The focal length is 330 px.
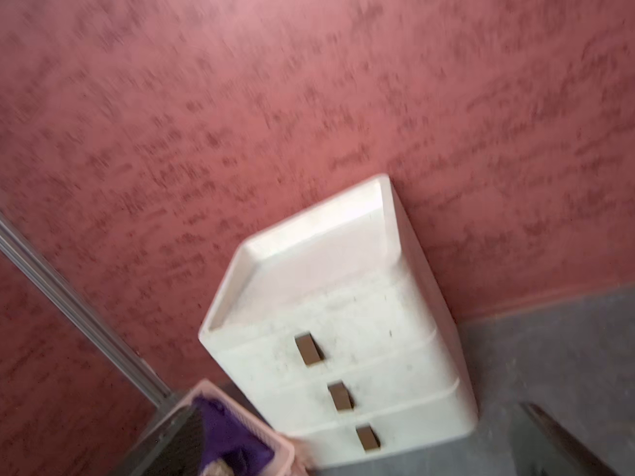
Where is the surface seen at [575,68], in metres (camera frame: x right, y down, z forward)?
(0.313, -0.190, 0.365)

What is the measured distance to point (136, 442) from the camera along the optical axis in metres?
0.851

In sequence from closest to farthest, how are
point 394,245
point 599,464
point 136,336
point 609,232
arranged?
1. point 599,464
2. point 394,245
3. point 609,232
4. point 136,336

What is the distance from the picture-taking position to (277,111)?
490 millimetres

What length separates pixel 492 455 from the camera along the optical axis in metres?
0.364

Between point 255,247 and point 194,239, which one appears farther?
point 194,239

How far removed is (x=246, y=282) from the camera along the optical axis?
0.519 metres

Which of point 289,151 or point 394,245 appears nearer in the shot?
point 394,245

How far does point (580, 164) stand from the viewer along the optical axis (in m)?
0.405

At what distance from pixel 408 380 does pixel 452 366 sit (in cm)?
5.5

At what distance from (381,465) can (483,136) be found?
437 mm

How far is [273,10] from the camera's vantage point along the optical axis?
43.1cm

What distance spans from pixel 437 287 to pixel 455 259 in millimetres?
54

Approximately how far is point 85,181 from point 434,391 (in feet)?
2.204

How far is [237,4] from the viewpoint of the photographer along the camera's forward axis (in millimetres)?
439

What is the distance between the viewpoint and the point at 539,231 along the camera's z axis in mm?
456

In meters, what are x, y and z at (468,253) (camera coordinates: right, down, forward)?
(0.243, 0.023, 0.501)

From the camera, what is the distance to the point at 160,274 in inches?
28.03

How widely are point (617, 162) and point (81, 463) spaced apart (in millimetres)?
1105

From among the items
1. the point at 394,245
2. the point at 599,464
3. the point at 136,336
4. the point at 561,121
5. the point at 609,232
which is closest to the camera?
the point at 599,464

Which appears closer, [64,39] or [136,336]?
[64,39]

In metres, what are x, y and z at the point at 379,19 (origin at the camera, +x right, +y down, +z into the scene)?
(0.079, -0.254, 0.403)

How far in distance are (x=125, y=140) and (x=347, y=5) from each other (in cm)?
41.0
